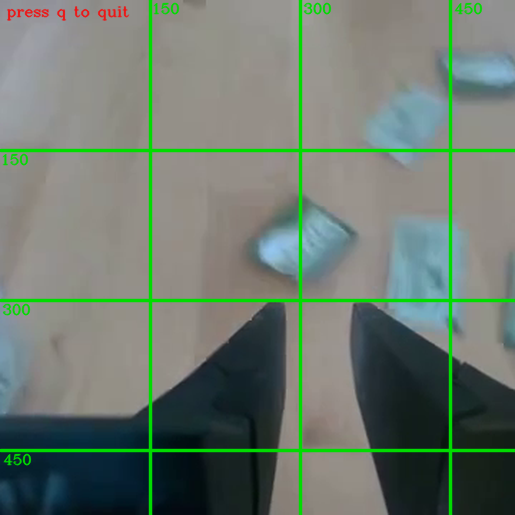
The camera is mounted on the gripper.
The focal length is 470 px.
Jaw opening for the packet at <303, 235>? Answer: The true width of the packet at <303, 235> is 4.0 cm.
